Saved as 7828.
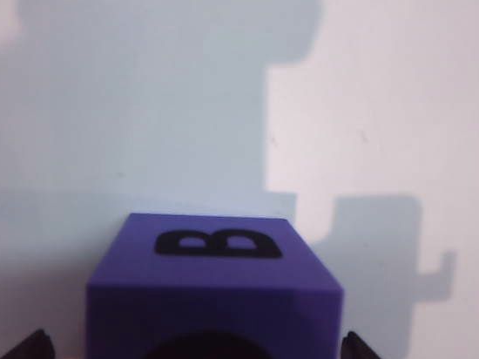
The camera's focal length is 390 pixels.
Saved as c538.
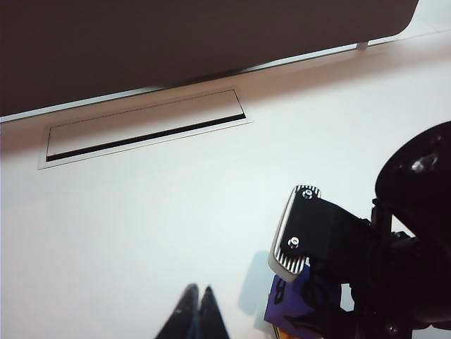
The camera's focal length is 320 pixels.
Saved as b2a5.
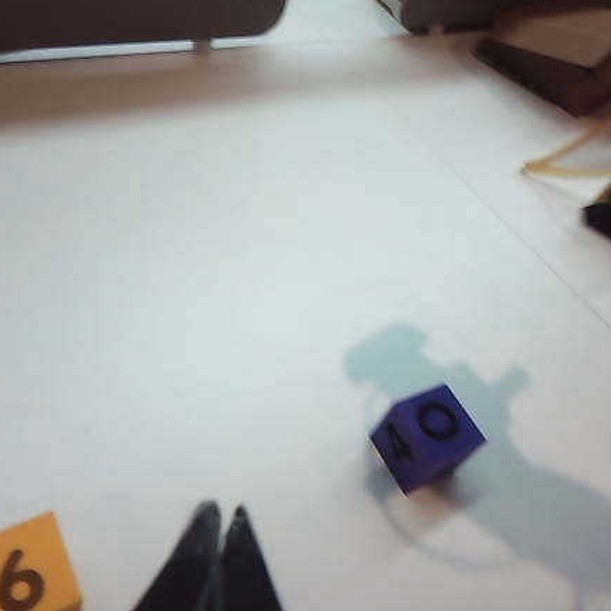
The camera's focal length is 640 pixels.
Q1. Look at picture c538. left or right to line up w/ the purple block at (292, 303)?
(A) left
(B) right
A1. B

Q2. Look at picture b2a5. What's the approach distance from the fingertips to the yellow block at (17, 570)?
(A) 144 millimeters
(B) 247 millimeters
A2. A

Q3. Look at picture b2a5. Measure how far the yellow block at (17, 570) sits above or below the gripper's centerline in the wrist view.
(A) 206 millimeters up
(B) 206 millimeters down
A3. B

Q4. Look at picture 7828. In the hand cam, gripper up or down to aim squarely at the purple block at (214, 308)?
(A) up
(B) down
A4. A

